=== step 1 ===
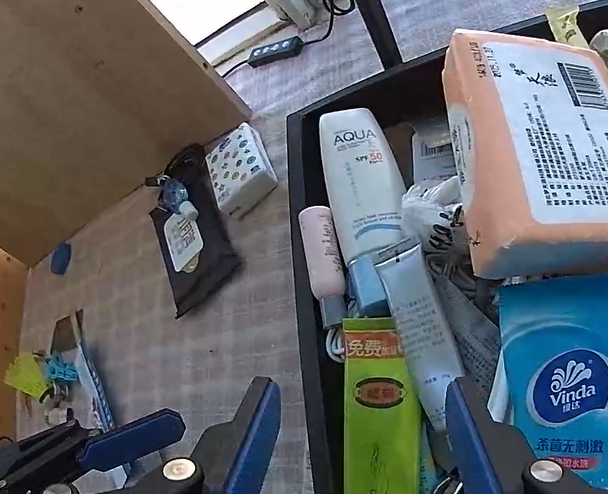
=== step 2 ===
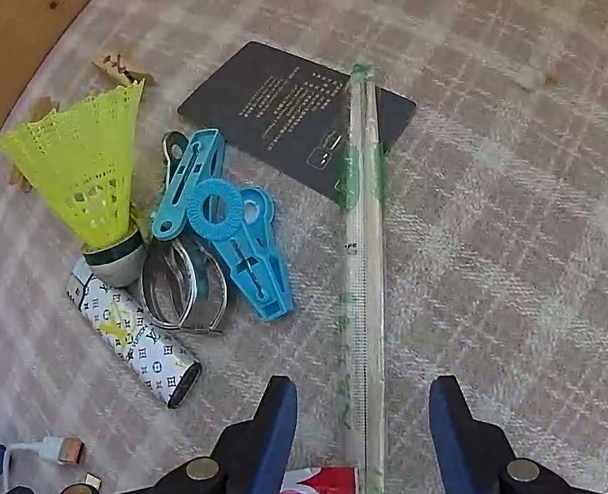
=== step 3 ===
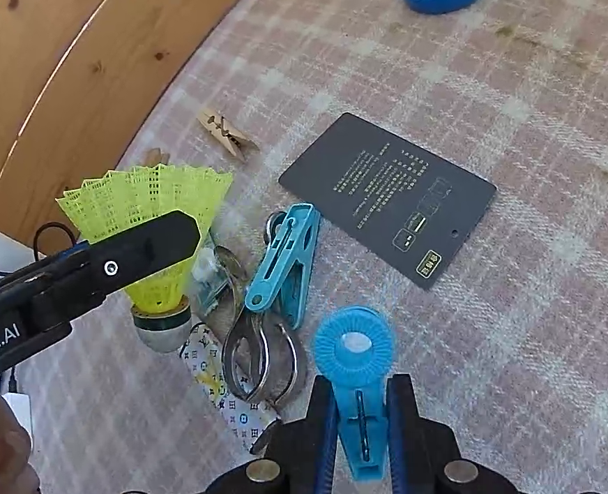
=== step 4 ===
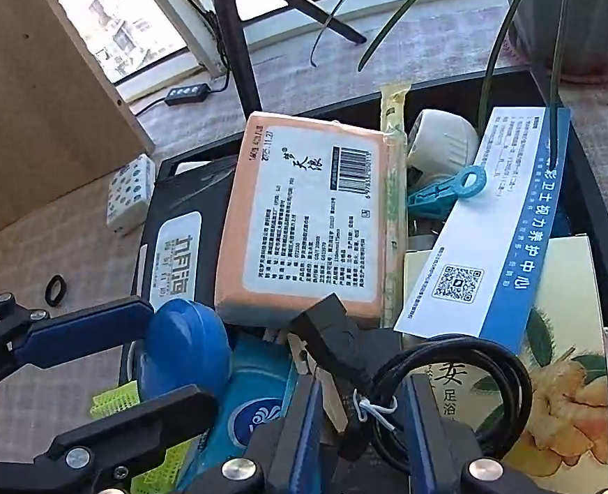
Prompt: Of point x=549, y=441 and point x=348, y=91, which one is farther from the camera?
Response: Point x=348, y=91

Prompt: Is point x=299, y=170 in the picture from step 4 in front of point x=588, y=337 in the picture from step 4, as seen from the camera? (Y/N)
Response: N

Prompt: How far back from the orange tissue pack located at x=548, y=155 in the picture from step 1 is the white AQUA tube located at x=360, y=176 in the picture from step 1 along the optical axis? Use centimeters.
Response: 9.8 centimeters

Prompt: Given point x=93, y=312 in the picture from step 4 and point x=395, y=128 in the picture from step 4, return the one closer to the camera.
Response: Point x=93, y=312 in the picture from step 4

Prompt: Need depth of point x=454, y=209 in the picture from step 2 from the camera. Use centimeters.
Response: 14.9 centimeters

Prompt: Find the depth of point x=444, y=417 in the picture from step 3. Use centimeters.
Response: 14.4 centimeters

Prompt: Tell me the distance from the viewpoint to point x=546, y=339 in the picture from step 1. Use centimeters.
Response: 15.1 centimeters

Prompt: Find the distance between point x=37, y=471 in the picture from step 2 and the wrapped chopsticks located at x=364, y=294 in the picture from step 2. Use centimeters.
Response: 21.4 centimeters

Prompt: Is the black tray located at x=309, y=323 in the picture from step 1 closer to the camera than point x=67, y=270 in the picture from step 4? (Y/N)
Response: Y

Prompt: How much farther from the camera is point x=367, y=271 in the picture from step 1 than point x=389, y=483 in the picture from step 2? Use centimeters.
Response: 8.1 centimeters

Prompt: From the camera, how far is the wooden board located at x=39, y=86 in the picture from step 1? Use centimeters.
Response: 34.9 centimeters

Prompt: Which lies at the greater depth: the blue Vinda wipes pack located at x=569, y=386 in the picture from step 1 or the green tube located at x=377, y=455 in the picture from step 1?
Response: The green tube

